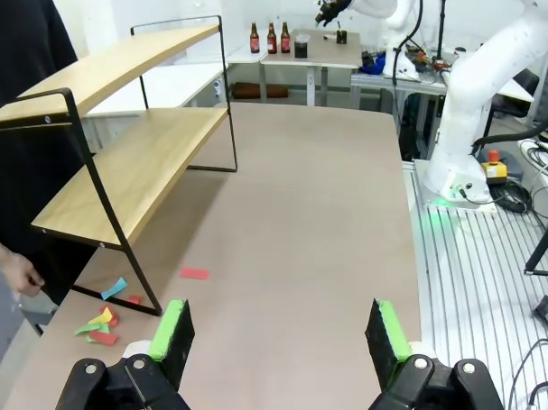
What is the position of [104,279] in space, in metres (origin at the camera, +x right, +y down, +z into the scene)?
(-0.308, 0.134, 0.530)

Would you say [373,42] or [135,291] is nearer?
[135,291]

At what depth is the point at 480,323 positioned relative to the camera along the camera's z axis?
0.567m

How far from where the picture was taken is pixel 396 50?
1.679 meters

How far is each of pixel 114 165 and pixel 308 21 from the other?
9.426 feet

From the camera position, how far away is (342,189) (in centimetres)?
69.9

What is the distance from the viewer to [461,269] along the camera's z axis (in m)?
0.681

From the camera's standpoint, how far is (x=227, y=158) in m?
0.815

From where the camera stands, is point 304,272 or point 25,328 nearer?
point 304,272

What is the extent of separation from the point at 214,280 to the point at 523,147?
110.9 centimetres

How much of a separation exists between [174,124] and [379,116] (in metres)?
0.657

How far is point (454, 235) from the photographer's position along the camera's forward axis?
766mm

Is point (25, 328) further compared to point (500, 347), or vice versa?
point (25, 328)

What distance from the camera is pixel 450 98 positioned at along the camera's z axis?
28.51 inches

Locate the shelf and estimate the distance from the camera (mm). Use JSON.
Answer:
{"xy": [131, 166], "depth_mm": 512}

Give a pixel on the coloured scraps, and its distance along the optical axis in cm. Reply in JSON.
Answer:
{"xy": [102, 317], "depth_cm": 46.3}

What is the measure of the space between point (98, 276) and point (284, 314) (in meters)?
0.346

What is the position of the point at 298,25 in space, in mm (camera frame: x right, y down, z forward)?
(231, -1718, 2810)

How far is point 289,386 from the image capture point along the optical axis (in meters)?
0.385
